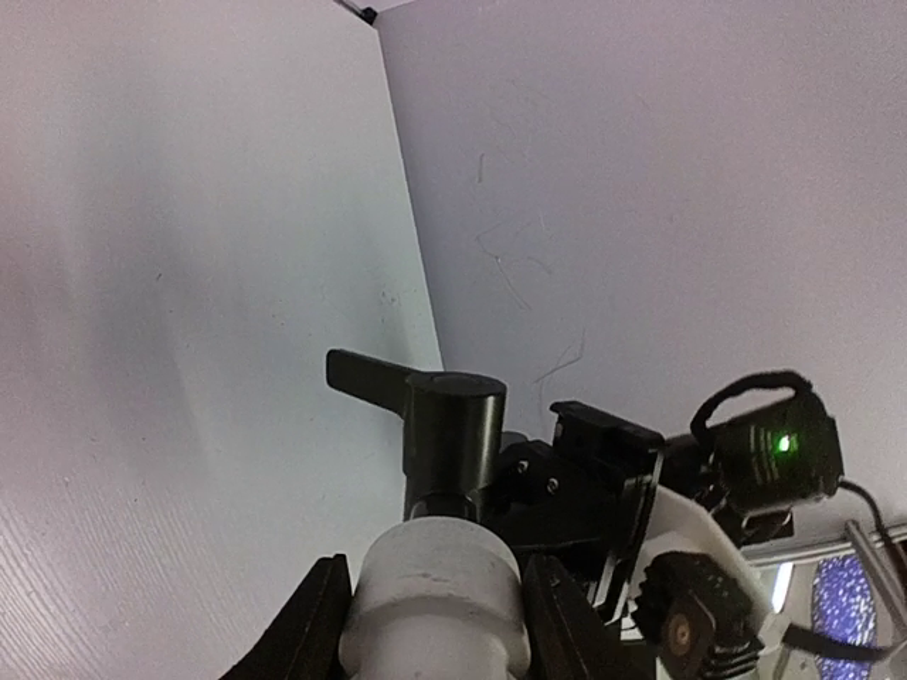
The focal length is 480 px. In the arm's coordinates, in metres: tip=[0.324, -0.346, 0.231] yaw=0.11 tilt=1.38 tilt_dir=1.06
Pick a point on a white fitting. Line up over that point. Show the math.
White fitting: pixel (435, 612)
Where the gripper would land: (443, 575)
Error right in the image ≈ -0.020 m
Error up in the image ≈ -0.007 m
Image right, in the arm's axes = (cos(yaw), sin(yaw)) = (cos(0.11), sin(0.11)) = (0.994, 0.110)
Image up, in the arm's axes = (-sin(yaw), cos(yaw)) = (-0.110, 0.994)
Move = error right * image right + error up * image up = -0.020 * (0.994, 0.110) + (-0.007) * (-0.110, 0.994) = (-0.019, -0.009) m
Goal = tip + move = (0.324, -0.346) + (-0.019, -0.009) = (0.305, -0.355) m
Length of the move = sqrt((-0.019)^2 + (-0.009)^2) = 0.021 m
Lined up to begin with (within 0.02 m)? 0.021 >= 0.02, so no
